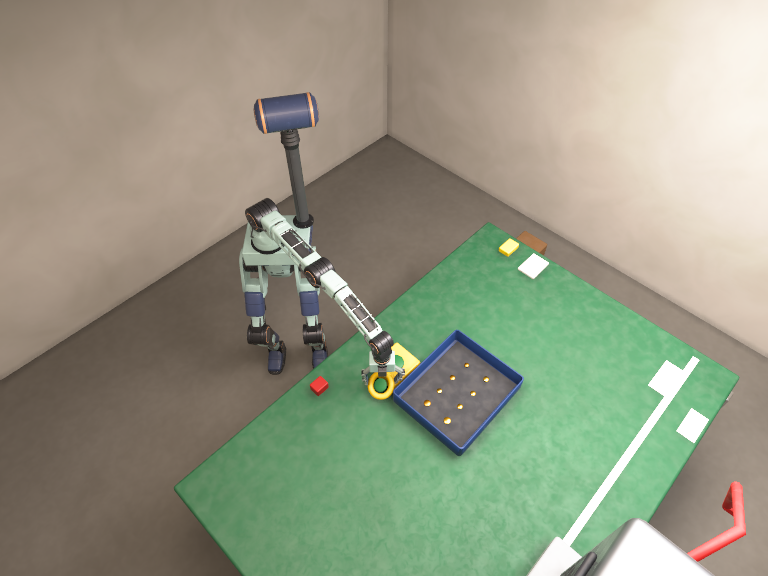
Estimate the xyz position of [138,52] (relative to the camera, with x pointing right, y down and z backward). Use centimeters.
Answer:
(-115.0, -110.4, -256.3)

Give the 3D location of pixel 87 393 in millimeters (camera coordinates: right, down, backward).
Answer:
(-1604, 571, -2959)

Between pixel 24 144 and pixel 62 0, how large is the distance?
63.6cm

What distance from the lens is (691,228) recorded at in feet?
9.75

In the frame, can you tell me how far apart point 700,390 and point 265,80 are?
8.972 ft

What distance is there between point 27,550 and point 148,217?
174.0 cm

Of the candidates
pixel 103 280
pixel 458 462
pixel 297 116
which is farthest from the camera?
pixel 103 280

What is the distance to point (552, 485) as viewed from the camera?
6.382 feet

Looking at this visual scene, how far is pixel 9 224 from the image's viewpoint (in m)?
2.57

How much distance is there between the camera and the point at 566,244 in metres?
3.64

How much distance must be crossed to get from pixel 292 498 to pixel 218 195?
2127mm

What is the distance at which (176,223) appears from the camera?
3.30m

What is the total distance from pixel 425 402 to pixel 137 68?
6.743 ft

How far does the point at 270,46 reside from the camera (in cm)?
308.9

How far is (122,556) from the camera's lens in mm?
2460

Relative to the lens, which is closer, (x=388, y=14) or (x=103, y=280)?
(x=103, y=280)

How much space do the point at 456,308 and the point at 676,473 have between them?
1038 millimetres

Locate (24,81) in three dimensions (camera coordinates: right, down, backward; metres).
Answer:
(-1.500, -0.862, -2.282)

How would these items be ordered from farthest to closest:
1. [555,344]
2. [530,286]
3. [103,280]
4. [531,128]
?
[531,128]
[103,280]
[530,286]
[555,344]

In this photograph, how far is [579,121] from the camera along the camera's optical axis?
3.08 meters

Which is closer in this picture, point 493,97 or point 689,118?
point 689,118

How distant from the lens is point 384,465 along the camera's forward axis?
198.9cm

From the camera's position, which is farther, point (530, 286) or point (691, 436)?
point (530, 286)
